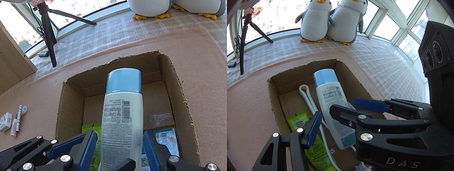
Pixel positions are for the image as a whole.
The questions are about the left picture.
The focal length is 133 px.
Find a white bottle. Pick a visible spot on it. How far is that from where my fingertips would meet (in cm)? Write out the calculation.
Where the fingertips would meet: pixel (120, 135), depth ≈ 12.9 cm
White bottle: pixel (122, 122), depth ≈ 11.5 cm
Forward = object depth − fingertip depth = 11.5 − 12.9 = -1.4 cm
Right of the fingertips ≈ 0.1 cm
Down from the fingertips ≈ -1.7 cm
Straight-line distance = √(forward² + right² + down²) = √((-1.4)² + 0.1² + (-1.7)²) = 2.2 cm
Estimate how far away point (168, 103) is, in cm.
19.4
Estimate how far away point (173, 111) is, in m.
0.182
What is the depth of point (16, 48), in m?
0.327
